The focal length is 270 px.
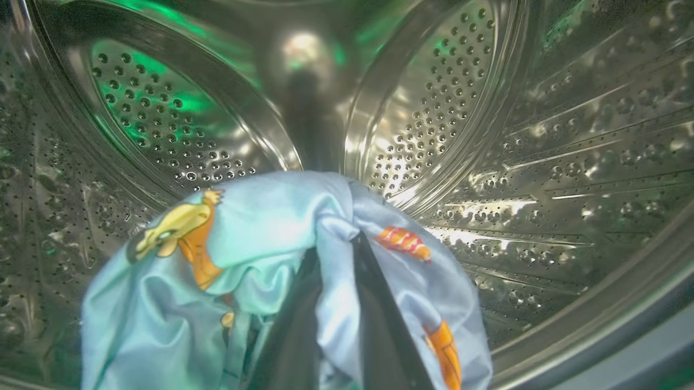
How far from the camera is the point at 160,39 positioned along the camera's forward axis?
0.811 feet

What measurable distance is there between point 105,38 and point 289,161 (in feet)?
0.672

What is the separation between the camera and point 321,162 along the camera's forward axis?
326 millimetres

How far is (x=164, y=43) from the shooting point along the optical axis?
0.820 ft

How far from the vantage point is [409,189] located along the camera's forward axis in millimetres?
363

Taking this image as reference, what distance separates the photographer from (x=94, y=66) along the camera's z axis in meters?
0.242

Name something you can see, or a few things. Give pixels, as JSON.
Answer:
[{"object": "drum", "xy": [543, 136]}]

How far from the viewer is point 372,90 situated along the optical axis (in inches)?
11.91

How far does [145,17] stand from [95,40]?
52mm

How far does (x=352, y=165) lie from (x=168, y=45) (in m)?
0.227

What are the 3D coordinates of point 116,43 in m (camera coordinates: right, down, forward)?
(-0.215, -0.156, 0.240)

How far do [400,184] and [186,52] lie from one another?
27.9cm

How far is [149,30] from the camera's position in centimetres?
24.1

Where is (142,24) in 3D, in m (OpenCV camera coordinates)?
(-0.187, -0.171, 0.237)

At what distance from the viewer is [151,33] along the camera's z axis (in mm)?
243
